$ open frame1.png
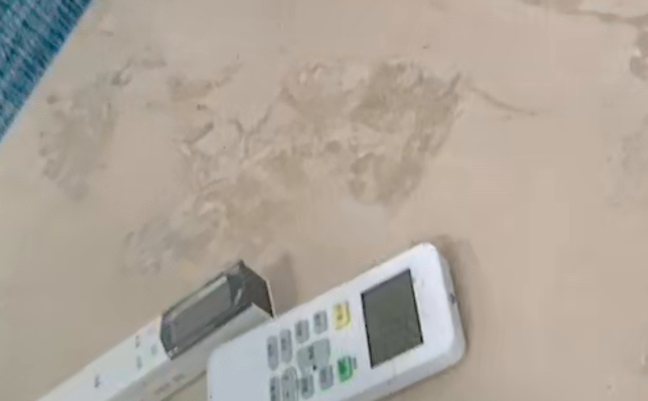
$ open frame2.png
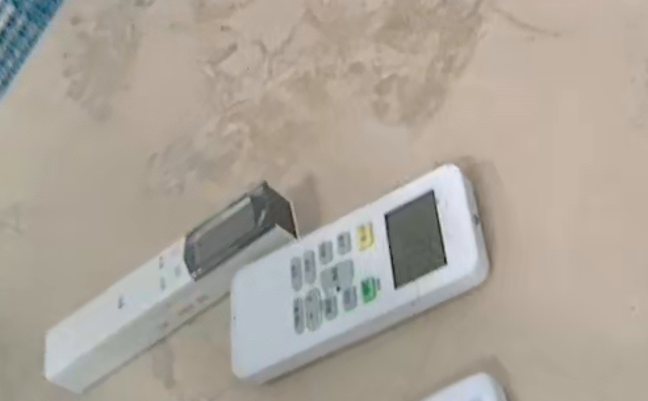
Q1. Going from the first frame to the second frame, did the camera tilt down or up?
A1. Down

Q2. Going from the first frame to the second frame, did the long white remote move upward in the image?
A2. Yes

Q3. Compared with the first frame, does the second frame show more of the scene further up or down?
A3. Down

